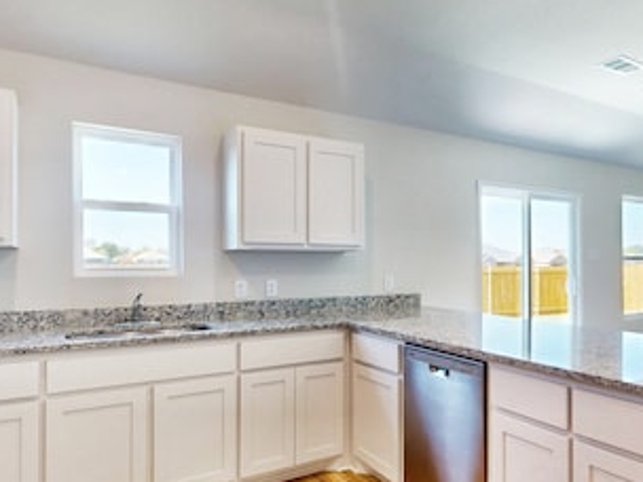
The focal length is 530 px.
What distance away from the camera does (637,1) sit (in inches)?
99.1

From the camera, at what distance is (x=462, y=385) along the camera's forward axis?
7.36 ft

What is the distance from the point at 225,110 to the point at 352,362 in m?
1.78

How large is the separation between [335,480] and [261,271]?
4.50 feet

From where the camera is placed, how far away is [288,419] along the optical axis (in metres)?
2.99

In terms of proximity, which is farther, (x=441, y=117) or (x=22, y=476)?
(x=441, y=117)

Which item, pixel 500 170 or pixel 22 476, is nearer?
pixel 22 476

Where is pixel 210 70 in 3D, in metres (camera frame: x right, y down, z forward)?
(-0.62, -1.00, 3.29)

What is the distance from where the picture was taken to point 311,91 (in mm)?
3574

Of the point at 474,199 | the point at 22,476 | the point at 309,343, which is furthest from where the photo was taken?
the point at 474,199

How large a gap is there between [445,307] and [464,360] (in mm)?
2093

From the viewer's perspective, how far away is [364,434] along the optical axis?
302 cm

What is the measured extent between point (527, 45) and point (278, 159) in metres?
1.67

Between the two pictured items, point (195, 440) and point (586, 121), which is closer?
point (195, 440)

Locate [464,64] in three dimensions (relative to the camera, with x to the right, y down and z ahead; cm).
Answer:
(95, -115, 339)

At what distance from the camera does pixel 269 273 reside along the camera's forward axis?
3.60 m

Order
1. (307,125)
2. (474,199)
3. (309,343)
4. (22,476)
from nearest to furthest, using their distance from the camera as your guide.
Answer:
1. (22,476)
2. (309,343)
3. (307,125)
4. (474,199)

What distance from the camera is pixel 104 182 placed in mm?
3305

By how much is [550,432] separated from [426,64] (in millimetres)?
2413

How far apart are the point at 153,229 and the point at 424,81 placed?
198 centimetres

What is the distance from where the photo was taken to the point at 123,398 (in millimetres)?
2641

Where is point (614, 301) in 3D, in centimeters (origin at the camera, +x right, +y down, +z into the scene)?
(329, 67, 551)

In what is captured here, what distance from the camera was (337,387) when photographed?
3131 mm
